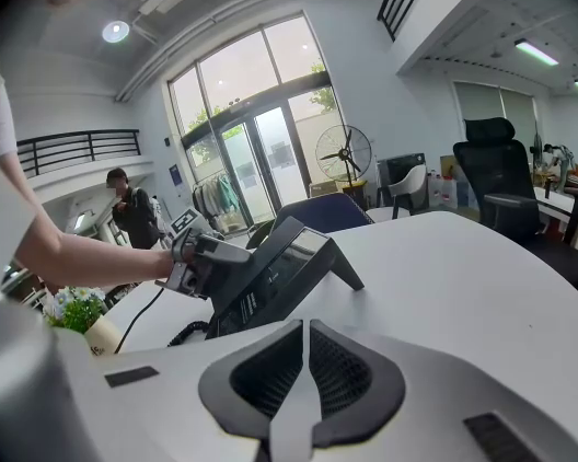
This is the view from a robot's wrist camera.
1. From this vantage point, how far off is point column 343, row 174? Answer in feet.
7.9 ft
2. In terms of distance from the camera, does point column 161, row 177 exceed the black plastic telephone handset at column 222, row 266?
yes
3. am i right that point column 256, row 145 is further from camera than point column 242, row 319
yes
4. How far is point column 374, row 184 from me, looking through this camera? Answer in feet.
8.9 ft
5. Does the camera see point column 336, row 305 from a shorter distance than point column 323, row 114?
yes
